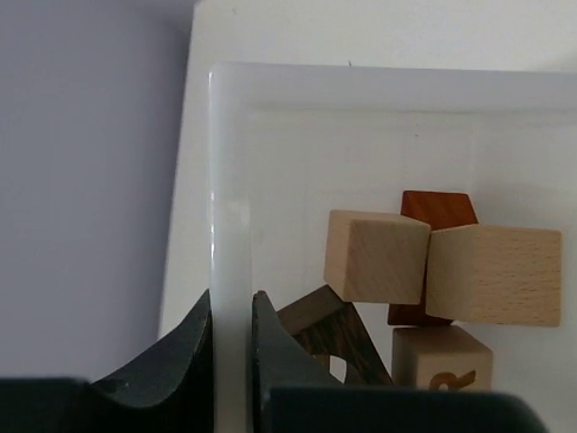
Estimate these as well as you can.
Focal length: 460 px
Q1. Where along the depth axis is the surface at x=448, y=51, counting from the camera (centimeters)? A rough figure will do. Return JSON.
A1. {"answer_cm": 28}

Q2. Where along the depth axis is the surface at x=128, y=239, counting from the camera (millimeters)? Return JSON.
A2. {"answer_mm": 523}

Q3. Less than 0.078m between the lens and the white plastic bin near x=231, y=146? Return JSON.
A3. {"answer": false}

